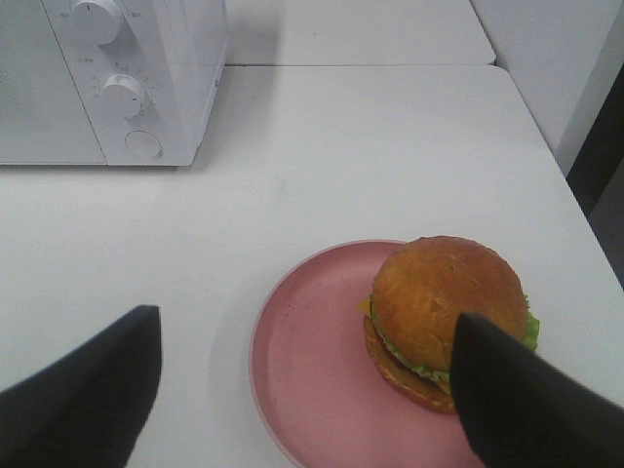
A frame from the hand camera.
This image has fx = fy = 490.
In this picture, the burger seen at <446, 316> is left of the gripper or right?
Right.
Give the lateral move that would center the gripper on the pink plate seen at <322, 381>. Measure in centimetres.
1.1 cm right.
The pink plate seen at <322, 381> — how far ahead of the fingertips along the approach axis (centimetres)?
19.3 cm.
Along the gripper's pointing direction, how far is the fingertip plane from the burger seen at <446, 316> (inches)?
5.9 in.
